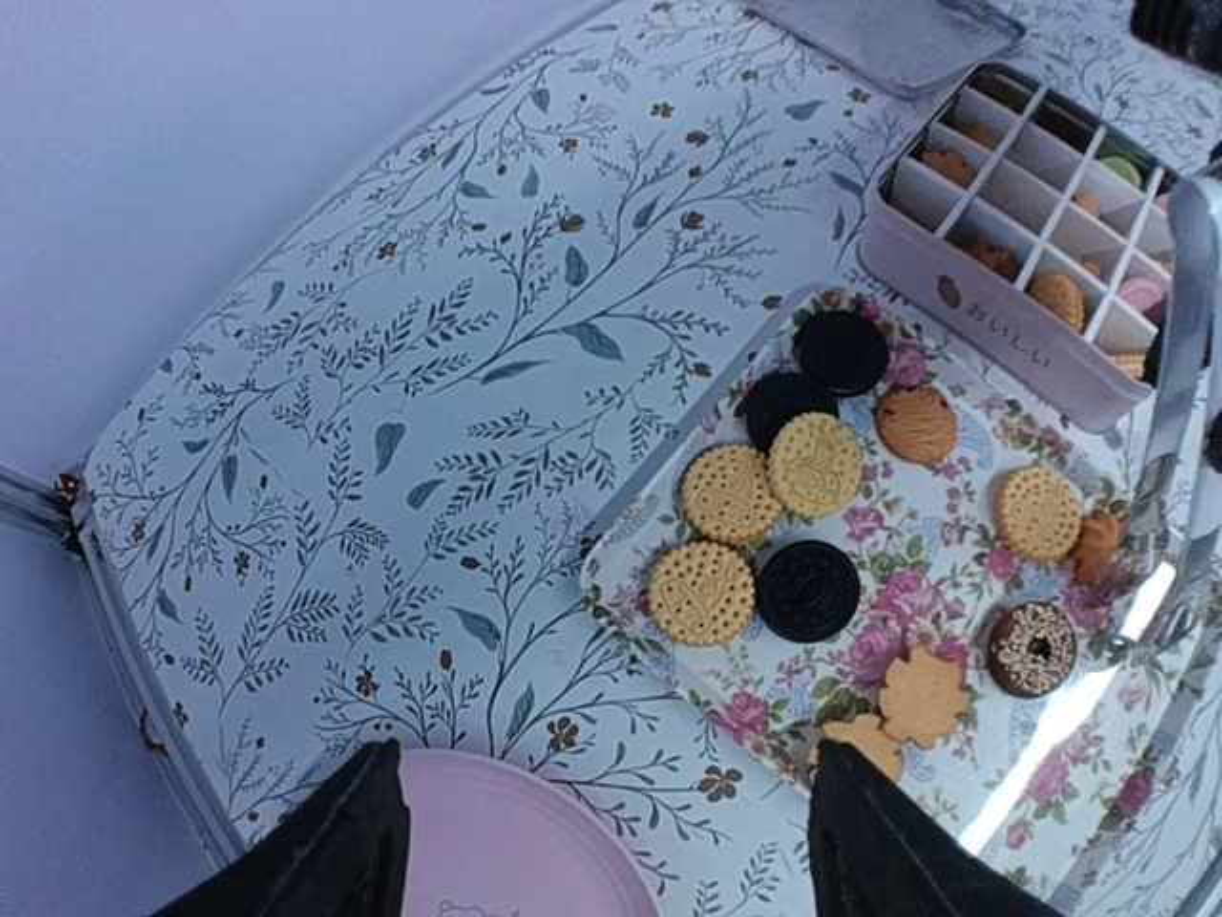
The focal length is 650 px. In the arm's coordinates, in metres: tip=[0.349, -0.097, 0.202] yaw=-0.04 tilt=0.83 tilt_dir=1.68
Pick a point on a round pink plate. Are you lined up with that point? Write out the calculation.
Round pink plate: at (503, 845)
Going straight down, the gripper lands at: (678, 722)
Gap right in the picture ≈ -0.081 m
Gap up in the picture ≈ -0.060 m
Picture right, in the arm's axes = (cos(yaw), sin(yaw)) = (cos(-0.04), sin(-0.04)) = (0.999, -0.040)
Picture up, in the arm's axes = (-sin(yaw), cos(yaw)) = (0.040, 0.999)
Move = gap right · picture right + gap up · picture up = -0.081 · (0.999, -0.040) + (-0.060) · (0.040, 0.999) = (-0.083, -0.057) m
New position = tip + move = (0.349, -0.097) + (-0.083, -0.057) = (0.266, -0.154) m
Distance to move = √((-0.083)² + (-0.057)²) = 0.101 m
Lined up (within 0.02 m)? 0.101 ≥ 0.02, so no
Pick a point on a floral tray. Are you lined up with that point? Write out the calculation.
Floral tray: at (1033, 782)
Going straight down, the gripper lands at: (678, 722)
Gap right in the picture ≈ 0.169 m
Gap up in the picture ≈ -0.045 m
Picture right, in the arm's axes = (cos(yaw), sin(yaw)) = (cos(-0.04), sin(-0.04)) = (0.999, -0.040)
Picture up, in the arm's axes = (-sin(yaw), cos(yaw)) = (0.040, 0.999)
Move = gap right · picture right + gap up · picture up = 0.169 · (0.999, -0.040) + (-0.045) · (0.040, 0.999) = (0.167, -0.052) m
New position = tip + move = (0.349, -0.097) + (0.167, -0.052) = (0.516, -0.149) m
Distance to move = √(0.167² + (-0.052)²) = 0.175 m
Lined up (within 0.02 m)? 0.175 ≥ 0.02, so no
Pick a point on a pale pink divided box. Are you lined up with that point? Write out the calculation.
Pale pink divided box: at (1016, 205)
Going straight down, the gripper lands at: (678, 722)
Gap right in the picture ≈ 0.208 m
Gap up in the picture ≈ 0.252 m
Picture right, in the arm's axes = (cos(yaw), sin(yaw)) = (cos(-0.04), sin(-0.04)) = (0.999, -0.040)
Picture up, in the arm's axes = (-sin(yaw), cos(yaw)) = (0.040, 0.999)
Move = gap right · picture right + gap up · picture up = 0.208 · (0.999, -0.040) + 0.252 · (0.040, 0.999) = (0.218, 0.243) m
New position = tip + move = (0.349, -0.097) + (0.218, 0.243) = (0.567, 0.146) m
Distance to move = √(0.218² + 0.243²) = 0.326 m
Lined up (within 0.02 m)? 0.326 ≥ 0.02, so no
